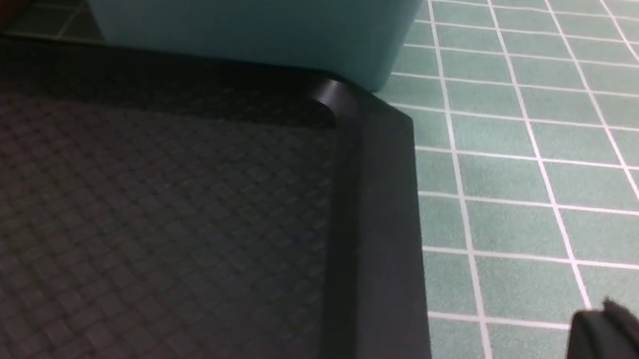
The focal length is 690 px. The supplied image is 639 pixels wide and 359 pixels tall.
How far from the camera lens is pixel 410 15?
36.4 centimetres

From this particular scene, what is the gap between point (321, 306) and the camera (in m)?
0.269

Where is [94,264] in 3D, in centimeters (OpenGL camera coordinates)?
(-8.8, -3.4, -28.3)

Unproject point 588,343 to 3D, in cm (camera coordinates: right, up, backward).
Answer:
(4.0, -2.4, -10.0)

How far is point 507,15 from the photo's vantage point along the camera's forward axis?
0.486 metres

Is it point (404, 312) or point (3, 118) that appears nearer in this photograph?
point (404, 312)

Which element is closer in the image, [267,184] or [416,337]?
[416,337]

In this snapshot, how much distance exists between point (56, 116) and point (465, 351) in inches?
9.10

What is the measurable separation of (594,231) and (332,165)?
0.419ft

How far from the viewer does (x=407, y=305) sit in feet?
0.814

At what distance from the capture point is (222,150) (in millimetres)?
344

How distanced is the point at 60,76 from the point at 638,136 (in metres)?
0.317

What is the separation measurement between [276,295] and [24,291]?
93 mm

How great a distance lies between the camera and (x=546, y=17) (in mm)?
485

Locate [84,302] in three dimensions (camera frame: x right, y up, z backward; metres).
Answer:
(-0.087, -0.046, -0.268)

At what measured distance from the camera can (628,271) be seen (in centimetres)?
29.4

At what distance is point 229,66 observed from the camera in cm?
39.1

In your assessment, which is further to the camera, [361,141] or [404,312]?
[361,141]

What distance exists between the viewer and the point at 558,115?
1.271 ft

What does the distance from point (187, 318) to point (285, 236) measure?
5.7 cm

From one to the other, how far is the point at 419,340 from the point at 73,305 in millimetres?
129
